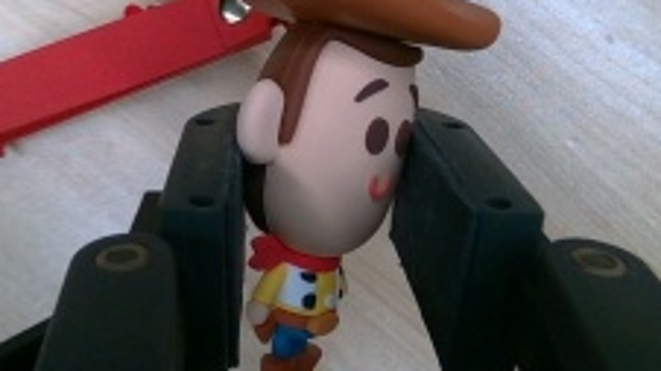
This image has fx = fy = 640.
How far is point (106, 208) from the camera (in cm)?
16.2
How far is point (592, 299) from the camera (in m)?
0.07
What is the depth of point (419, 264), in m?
0.09
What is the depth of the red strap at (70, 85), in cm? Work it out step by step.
Physical span ≈ 1.7 cm
Edges: (54, 43), (81, 111)
Span in pixels = sqrt((81 - 54)^2 + (111 - 43)^2) = 73 px
Distance from the camera = focal length * physical span / span in pixels = 640 * 1.7 / 73 = 14.9 cm
